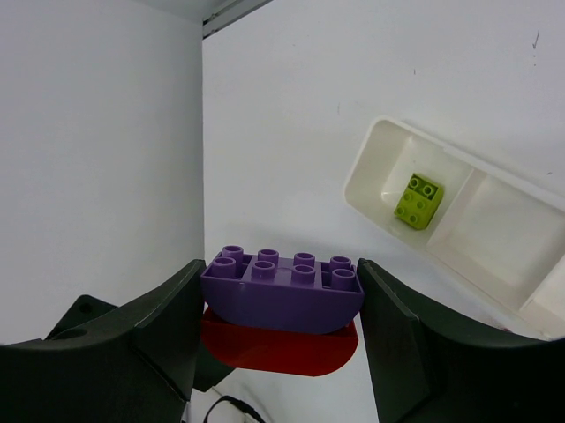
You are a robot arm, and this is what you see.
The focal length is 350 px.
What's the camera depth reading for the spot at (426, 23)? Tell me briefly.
Roughly 13.6 in.
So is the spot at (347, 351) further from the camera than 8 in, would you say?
No
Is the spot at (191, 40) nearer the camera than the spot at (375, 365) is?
No
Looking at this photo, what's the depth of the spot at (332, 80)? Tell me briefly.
Roughly 17.3 in.
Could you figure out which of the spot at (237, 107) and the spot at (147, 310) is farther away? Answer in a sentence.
The spot at (237, 107), it's more distant.
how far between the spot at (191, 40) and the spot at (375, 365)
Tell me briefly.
Somewhere around 31.8 in.
